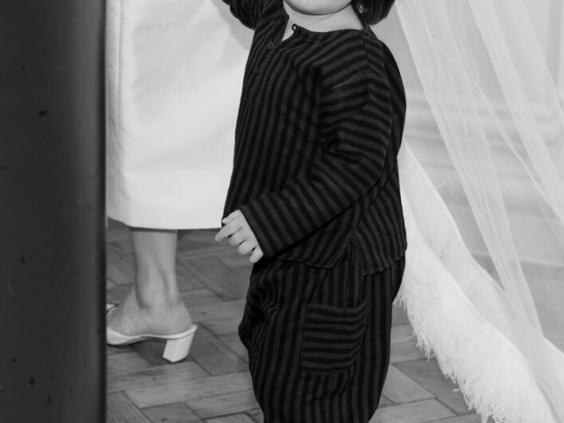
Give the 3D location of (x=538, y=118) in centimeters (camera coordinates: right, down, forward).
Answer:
(32, -12, 210)

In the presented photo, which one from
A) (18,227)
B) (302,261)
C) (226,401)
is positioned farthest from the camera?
(226,401)

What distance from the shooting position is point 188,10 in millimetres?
2487

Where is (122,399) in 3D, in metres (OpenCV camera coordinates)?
(-0.24, 0.28, 2.50)

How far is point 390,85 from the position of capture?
6.20 feet

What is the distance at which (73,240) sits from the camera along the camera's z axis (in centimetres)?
139

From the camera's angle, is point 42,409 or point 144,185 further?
point 144,185

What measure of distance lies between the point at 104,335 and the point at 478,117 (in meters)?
0.77

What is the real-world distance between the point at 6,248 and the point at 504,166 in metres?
1.00

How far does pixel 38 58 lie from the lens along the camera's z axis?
1.31m

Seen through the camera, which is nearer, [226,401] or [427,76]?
[427,76]

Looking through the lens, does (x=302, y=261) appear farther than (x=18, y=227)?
Yes

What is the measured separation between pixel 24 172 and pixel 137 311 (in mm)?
1362

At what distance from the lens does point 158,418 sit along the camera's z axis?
2.43 metres

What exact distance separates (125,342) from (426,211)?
62 cm

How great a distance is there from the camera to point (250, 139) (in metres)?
1.93

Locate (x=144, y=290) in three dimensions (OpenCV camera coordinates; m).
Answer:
(-0.22, 0.12, 2.64)

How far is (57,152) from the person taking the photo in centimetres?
135

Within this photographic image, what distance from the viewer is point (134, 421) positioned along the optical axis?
2426 mm

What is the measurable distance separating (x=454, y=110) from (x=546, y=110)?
0.12 meters

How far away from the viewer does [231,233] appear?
1.84 meters

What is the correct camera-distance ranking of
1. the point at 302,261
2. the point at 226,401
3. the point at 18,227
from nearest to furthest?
the point at 18,227
the point at 302,261
the point at 226,401

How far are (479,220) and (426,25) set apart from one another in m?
0.26
